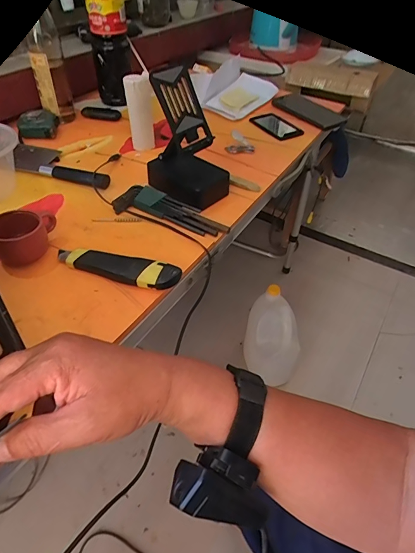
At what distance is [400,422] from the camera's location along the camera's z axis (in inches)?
36.51

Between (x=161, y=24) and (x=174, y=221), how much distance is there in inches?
29.57

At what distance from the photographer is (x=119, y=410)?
0.246 metres

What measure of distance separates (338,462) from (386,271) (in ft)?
3.625

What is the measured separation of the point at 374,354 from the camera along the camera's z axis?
101.2 centimetres

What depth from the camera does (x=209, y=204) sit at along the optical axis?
1.882ft

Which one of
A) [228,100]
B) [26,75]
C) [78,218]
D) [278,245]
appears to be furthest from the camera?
[278,245]

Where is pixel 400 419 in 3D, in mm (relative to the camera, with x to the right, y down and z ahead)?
(479, 355, 928)

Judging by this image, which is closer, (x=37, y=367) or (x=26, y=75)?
(x=37, y=367)

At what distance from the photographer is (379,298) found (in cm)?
118.1

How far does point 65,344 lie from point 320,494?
210 millimetres

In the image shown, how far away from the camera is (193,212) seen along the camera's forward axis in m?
0.543

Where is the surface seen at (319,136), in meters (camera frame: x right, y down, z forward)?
(0.231, -0.290, 0.775)

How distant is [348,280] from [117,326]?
1.010m

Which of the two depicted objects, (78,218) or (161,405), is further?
(78,218)

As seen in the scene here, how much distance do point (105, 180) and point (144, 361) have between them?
1.366 feet

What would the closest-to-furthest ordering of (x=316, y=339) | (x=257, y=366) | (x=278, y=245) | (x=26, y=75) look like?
(x=26, y=75) → (x=257, y=366) → (x=316, y=339) → (x=278, y=245)

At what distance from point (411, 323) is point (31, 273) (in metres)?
1.007

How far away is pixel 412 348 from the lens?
39.37 inches

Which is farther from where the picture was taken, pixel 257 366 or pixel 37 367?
pixel 257 366

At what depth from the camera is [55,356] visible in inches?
9.66

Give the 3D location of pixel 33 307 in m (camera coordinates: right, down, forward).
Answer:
(-0.197, 0.035, 0.424)

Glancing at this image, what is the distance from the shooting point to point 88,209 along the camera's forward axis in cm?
56.1
